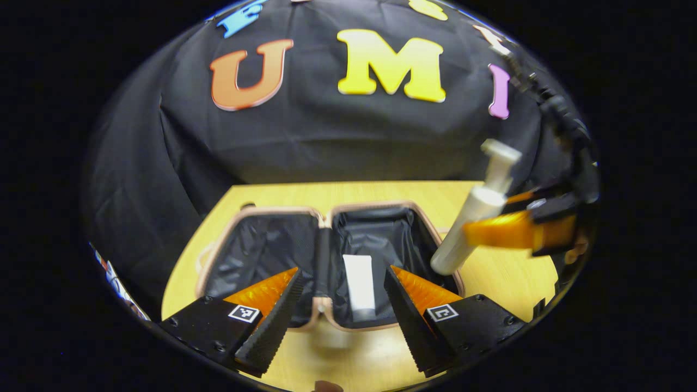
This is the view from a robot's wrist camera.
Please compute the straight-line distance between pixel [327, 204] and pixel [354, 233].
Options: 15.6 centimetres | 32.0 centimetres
15.6 centimetres
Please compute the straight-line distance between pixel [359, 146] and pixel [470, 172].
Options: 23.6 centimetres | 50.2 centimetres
50.2 centimetres
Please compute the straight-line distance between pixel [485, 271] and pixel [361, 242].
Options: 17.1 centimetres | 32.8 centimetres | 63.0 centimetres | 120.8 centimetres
32.8 centimetres
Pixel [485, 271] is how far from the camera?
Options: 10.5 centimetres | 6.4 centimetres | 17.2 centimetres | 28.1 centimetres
28.1 centimetres
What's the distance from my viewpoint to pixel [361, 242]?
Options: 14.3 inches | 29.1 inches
14.3 inches
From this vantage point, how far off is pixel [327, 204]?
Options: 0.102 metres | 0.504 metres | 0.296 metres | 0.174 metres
0.504 metres
